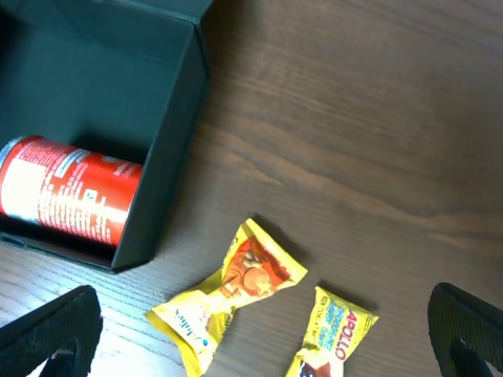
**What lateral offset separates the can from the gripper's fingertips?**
Left: 13.4 cm.

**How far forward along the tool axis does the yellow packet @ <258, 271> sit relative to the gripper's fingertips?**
Approx. 14.0 cm.

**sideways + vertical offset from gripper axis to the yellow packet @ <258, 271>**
Left: 0.1 cm, down: 9.8 cm.

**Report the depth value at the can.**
Approx. 23.1 cm.

